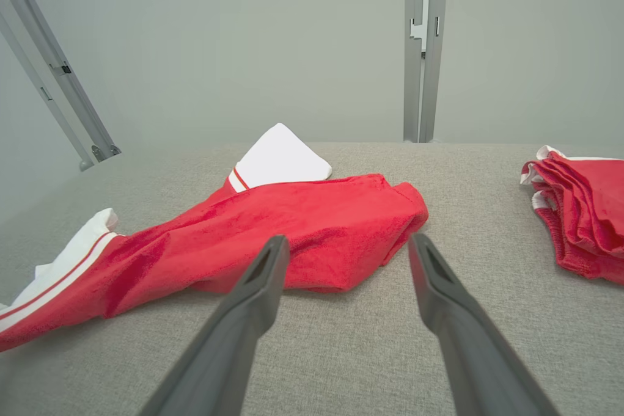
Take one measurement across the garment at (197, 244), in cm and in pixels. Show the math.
Actual span: about 36.1 cm
Endpoints: (39, 272), (425, 205)
Apparent span = sqrt((425 - 39)^2 + (272 - 205)^2) = 392 px
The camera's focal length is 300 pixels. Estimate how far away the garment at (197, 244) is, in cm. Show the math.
Distance = focal length * actual span / apparent span = 300 * 36.1 / 392 = 27.6 cm
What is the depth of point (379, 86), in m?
0.71
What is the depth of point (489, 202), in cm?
31.7
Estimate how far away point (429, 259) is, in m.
0.09
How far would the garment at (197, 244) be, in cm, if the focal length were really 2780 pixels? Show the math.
Distance = focal length * actual span / apparent span = 2780 * 36.1 / 392 = 256.0 cm
